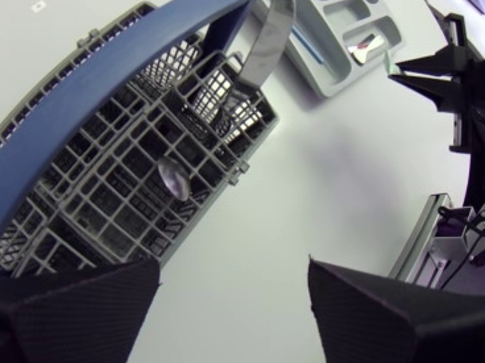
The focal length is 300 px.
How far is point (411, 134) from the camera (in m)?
0.471
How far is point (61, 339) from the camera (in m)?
0.048
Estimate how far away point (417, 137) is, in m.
0.478
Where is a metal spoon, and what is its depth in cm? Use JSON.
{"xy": [171, 175], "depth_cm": 16.7}
